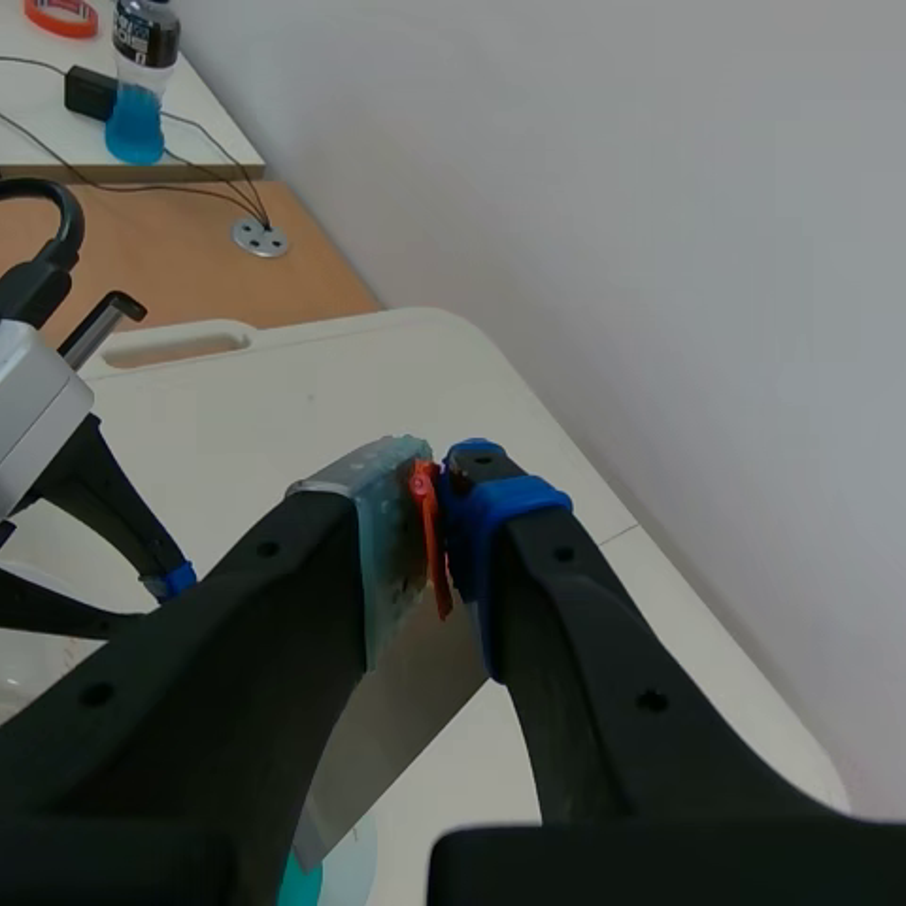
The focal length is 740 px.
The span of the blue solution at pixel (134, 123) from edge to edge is 60 millimetres.
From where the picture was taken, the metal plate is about 943 millimetres away.
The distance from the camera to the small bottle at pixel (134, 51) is 821 millimetres.
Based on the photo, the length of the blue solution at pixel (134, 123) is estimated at 89 millimetres.
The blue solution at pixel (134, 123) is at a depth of 898 millimetres.
